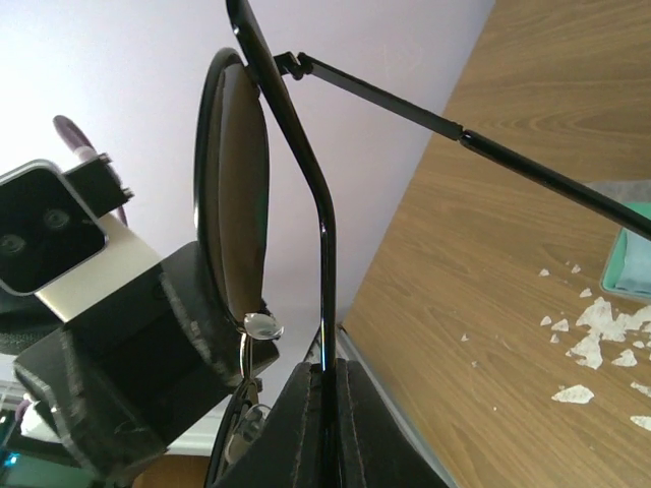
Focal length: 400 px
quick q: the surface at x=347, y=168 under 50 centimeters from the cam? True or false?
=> false
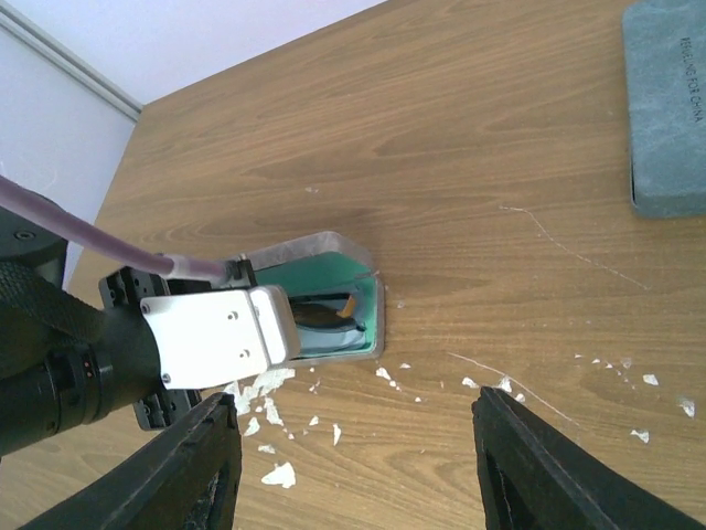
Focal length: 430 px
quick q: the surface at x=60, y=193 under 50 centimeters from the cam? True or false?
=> false
